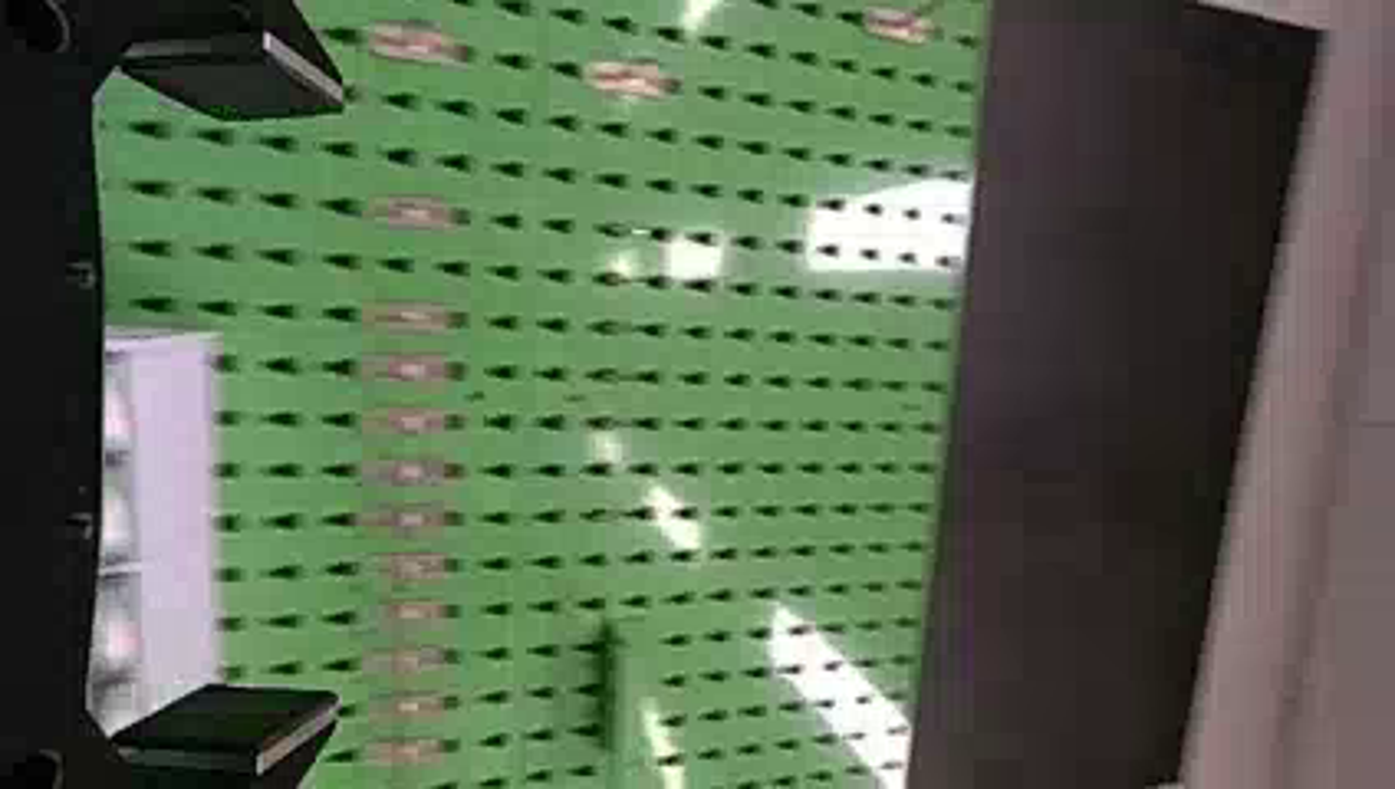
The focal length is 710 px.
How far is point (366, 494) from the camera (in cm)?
68.9
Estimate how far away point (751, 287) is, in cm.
78.1
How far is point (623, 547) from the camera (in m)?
0.771
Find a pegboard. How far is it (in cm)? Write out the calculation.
Location: (567, 281)
Edge pixels: (222, 394), (945, 394)
Size in the image = 945 − 222 = 723 px
Real size ≈ 76.5 cm
Distance = focal length × real size / size in the image = 710 × 76.5 / 723 = 75.1 cm
